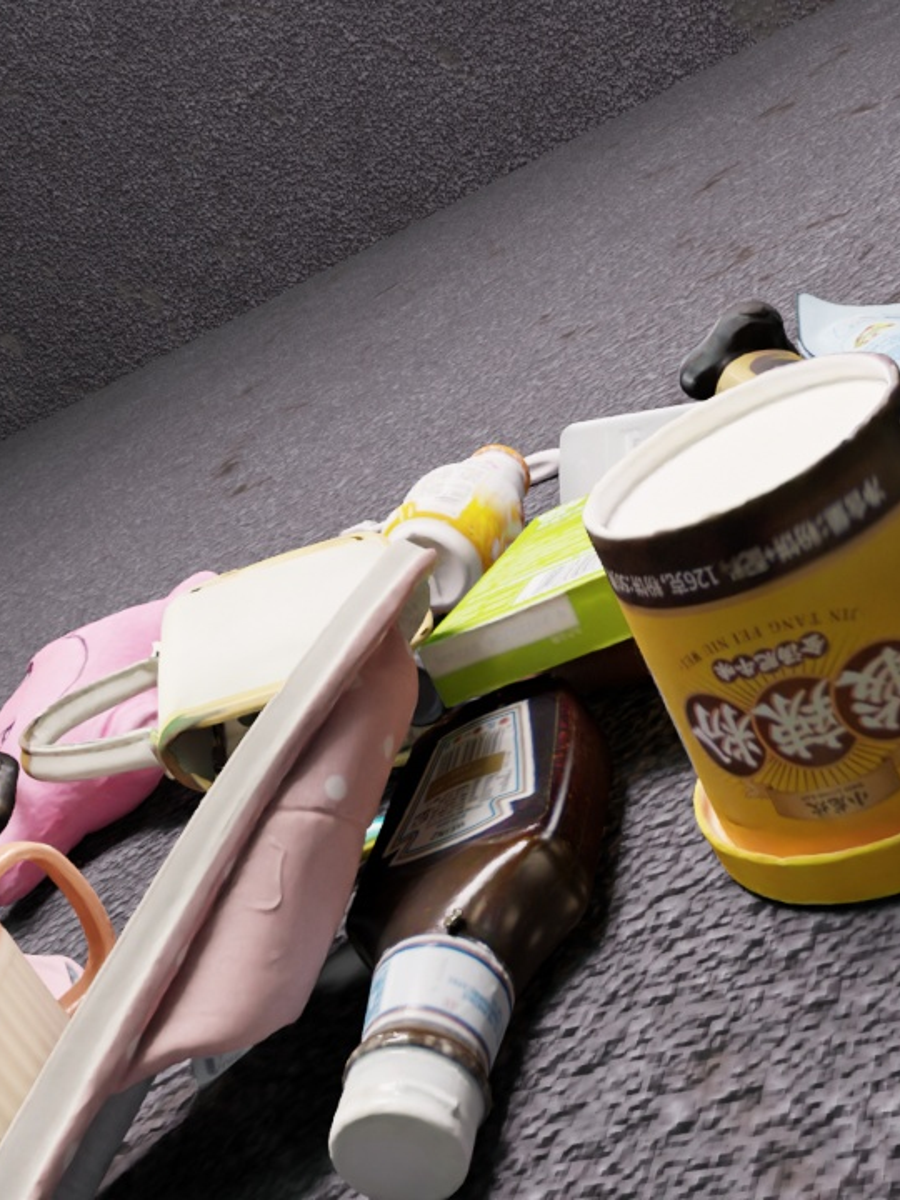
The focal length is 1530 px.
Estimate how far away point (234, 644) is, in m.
0.638
